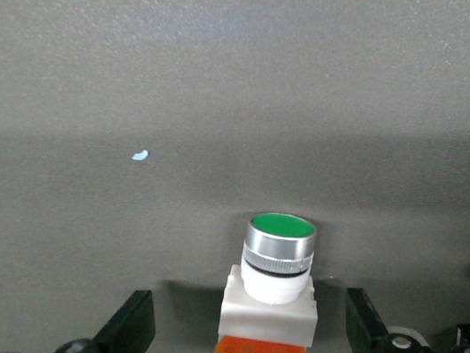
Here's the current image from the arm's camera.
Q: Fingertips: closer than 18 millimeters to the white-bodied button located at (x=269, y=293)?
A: Nope.
